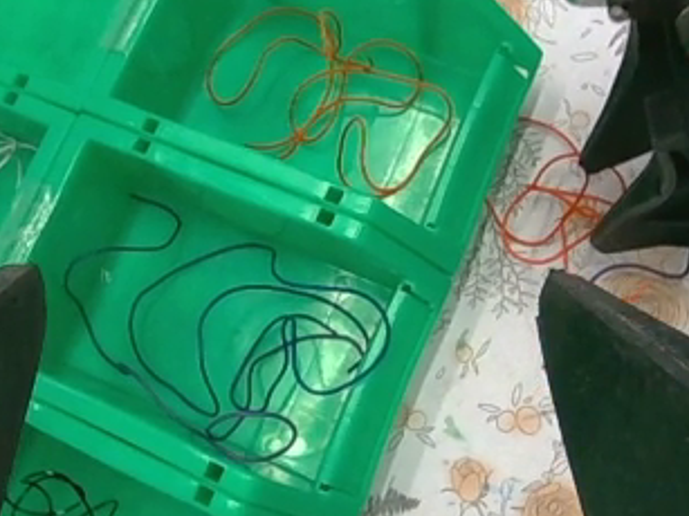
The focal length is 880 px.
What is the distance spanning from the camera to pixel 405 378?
397 millimetres

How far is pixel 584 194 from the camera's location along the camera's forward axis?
0.440 metres

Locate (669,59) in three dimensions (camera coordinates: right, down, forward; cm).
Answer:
(12.0, -7.4, 32.6)

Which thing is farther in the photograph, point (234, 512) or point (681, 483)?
point (234, 512)

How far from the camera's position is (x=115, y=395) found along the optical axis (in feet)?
1.398

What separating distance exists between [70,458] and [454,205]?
0.216 metres

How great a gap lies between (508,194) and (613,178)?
52 millimetres

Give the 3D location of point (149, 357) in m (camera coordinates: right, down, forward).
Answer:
(-0.097, 0.049, 0.438)

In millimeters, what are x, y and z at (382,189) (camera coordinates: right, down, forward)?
(19, -35, 447)

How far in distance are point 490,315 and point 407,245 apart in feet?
0.240

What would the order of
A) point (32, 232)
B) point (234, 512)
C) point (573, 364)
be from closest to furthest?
point (573, 364) → point (234, 512) → point (32, 232)

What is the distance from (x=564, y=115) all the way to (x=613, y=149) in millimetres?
60

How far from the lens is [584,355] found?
130mm

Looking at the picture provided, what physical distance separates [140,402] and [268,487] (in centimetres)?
10.6

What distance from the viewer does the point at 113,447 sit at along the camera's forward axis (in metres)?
0.358

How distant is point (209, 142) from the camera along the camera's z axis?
1.247ft

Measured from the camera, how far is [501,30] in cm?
40.4

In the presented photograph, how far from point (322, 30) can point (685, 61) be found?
206 millimetres

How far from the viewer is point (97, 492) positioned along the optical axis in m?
0.419

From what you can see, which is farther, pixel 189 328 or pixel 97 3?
pixel 97 3

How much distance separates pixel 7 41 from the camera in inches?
19.23

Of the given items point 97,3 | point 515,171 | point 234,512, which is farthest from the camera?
point 97,3

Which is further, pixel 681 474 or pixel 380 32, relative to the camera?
pixel 380 32
